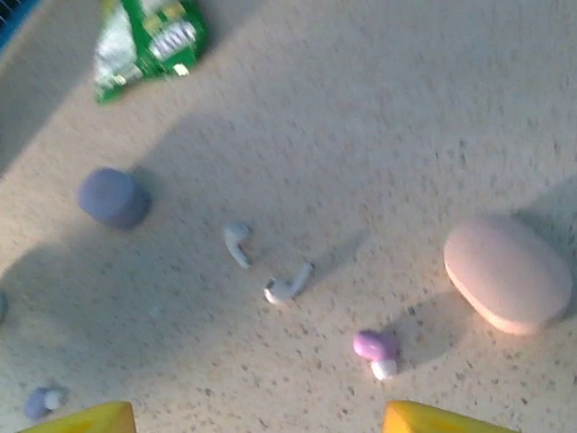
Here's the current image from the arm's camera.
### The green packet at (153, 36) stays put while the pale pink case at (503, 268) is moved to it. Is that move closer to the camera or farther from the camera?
farther

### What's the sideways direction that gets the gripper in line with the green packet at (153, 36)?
left

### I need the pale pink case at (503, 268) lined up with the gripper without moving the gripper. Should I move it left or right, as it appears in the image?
left

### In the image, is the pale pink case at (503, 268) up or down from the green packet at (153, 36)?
down

